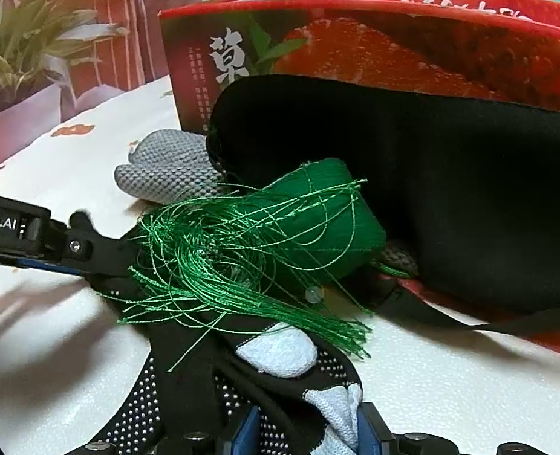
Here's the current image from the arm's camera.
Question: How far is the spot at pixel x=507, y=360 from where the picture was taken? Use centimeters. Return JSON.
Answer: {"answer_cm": 17.3}

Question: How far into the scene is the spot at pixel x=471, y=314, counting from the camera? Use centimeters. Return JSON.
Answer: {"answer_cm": 19.5}

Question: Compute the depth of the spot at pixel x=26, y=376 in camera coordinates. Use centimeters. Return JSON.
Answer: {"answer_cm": 19.9}

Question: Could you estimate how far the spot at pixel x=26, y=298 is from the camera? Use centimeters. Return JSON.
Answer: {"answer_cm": 25.2}

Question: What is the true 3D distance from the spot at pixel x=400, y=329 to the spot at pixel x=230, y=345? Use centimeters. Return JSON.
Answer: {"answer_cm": 8.2}

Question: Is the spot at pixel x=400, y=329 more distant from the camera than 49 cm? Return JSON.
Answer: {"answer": false}

